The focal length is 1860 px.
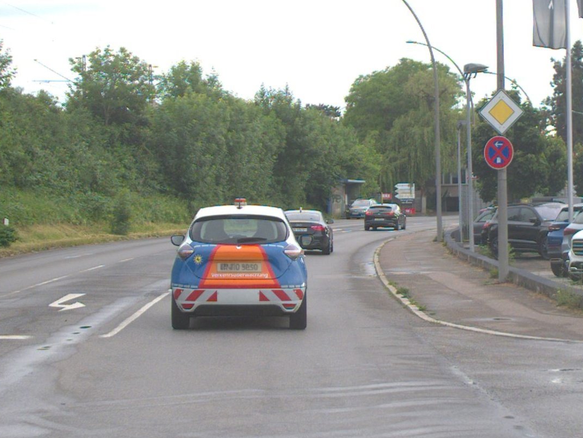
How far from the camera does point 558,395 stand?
1568 centimetres

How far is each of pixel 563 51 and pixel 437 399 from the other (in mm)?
23287

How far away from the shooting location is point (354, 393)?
15.9 meters

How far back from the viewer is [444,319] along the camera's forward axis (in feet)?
86.5

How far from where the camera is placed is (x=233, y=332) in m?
23.8

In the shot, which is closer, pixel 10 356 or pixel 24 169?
pixel 10 356

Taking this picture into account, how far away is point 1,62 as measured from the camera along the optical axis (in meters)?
66.5

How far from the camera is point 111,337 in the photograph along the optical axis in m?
22.4

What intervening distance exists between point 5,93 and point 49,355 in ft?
157

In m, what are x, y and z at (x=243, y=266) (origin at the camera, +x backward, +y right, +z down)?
(-22.28, -0.58, 0.57)

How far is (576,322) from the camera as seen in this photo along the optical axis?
976 inches

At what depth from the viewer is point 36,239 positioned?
2217 inches

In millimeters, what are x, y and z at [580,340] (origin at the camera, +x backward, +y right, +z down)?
(-22123, 3446, 1435)

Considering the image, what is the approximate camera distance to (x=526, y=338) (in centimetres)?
2269

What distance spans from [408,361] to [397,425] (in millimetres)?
5759

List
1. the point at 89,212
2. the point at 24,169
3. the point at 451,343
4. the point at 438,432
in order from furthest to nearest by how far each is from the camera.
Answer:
the point at 89,212 → the point at 24,169 → the point at 451,343 → the point at 438,432

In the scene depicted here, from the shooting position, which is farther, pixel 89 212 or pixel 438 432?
pixel 89 212

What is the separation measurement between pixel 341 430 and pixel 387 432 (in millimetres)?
461

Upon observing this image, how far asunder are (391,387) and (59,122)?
6213 cm

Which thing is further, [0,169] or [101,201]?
[101,201]

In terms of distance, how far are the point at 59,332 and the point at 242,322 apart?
2797 mm

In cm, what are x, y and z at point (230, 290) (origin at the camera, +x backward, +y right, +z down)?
(-2217, -73, 85)

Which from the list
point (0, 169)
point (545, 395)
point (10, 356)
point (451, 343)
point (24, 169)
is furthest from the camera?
point (24, 169)
